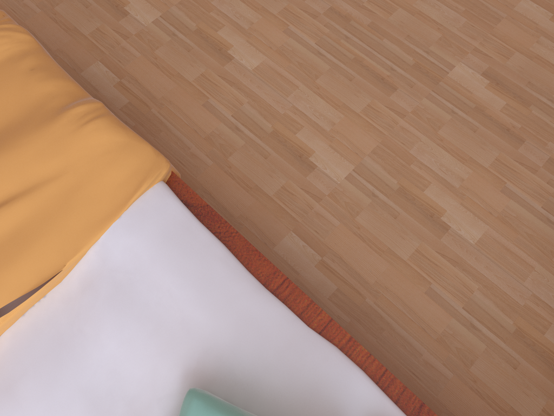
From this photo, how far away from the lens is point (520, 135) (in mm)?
1373

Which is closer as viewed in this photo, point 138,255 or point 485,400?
point 138,255

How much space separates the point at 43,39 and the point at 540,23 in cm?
158

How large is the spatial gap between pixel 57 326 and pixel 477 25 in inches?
57.9

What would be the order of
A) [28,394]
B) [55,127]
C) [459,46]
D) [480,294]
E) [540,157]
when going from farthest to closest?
1. [459,46]
2. [540,157]
3. [480,294]
4. [55,127]
5. [28,394]

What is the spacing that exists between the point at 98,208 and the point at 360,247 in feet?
2.13

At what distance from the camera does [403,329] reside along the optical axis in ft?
3.80

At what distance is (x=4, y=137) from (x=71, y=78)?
0.21m

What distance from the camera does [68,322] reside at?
0.87 metres

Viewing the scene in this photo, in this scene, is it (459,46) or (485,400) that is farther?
(459,46)

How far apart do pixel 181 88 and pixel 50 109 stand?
1.61 feet

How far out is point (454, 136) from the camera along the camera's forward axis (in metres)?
1.37

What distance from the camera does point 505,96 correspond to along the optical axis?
1.43 m

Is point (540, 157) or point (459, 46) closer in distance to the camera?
point (540, 157)

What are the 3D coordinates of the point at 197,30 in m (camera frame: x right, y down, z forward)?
(-0.25, -0.57, 1.53)

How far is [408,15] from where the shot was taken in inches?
61.1

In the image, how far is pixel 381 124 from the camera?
1388 millimetres

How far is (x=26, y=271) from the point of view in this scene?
0.87m

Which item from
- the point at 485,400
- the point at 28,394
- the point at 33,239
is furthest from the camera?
the point at 485,400

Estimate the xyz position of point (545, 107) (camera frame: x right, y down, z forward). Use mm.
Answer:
(790, -295, 1411)

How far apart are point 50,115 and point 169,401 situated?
63cm

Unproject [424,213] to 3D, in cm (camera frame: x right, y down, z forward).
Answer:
(39, 1, 128)

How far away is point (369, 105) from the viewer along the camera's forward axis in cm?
141
